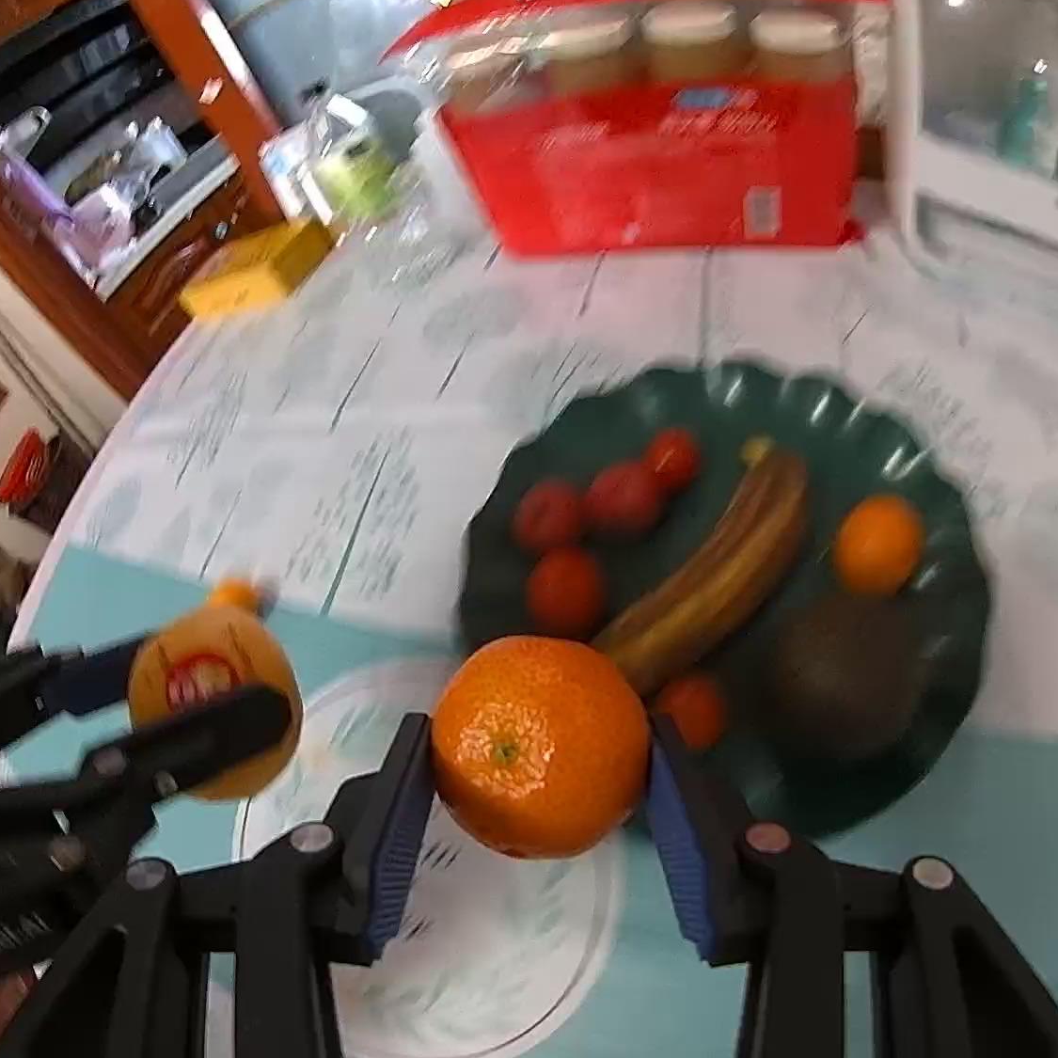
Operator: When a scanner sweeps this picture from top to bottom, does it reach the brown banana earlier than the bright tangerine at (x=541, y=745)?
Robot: yes
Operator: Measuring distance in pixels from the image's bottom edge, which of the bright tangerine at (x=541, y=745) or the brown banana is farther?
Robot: the brown banana
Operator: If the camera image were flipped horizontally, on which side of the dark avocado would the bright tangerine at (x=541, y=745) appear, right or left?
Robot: right
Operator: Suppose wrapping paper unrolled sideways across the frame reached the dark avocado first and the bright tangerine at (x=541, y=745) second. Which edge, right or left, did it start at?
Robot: right
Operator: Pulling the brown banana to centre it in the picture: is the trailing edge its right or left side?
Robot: right
